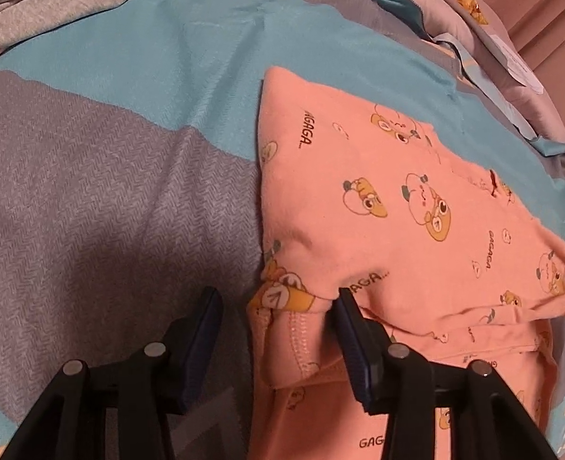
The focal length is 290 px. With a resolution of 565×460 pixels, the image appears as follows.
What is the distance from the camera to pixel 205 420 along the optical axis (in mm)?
95

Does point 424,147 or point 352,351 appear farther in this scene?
point 424,147

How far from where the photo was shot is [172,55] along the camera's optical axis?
15.7cm

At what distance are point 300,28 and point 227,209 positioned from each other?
18.9cm

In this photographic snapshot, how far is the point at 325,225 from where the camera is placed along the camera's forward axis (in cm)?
12.0

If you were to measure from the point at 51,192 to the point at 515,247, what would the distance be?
13.71 inches

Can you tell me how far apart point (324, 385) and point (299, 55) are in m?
0.22

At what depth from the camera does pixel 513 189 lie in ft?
0.89

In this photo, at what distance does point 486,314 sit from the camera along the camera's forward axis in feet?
0.56

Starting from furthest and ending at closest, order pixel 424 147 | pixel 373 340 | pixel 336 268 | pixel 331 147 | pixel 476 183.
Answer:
1. pixel 476 183
2. pixel 424 147
3. pixel 331 147
4. pixel 336 268
5. pixel 373 340

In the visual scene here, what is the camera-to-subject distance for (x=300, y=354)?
0.10m

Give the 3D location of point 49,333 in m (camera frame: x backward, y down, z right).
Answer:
(-0.082, 0.042, -0.093)

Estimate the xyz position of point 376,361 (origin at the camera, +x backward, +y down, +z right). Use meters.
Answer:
(-0.075, 0.038, 0.027)

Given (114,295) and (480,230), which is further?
(480,230)

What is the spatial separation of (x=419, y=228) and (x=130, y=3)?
292mm

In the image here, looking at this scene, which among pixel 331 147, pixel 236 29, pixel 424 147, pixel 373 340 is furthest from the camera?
pixel 424 147

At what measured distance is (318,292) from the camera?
4.26 inches

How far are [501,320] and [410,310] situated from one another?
0.12 meters

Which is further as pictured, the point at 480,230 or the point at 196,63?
the point at 480,230

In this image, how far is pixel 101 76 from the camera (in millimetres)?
134

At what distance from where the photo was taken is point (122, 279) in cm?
10.5

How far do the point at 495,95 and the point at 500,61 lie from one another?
0.220ft

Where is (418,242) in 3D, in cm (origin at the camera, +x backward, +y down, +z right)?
(-15.8, 0.7, 8.0)
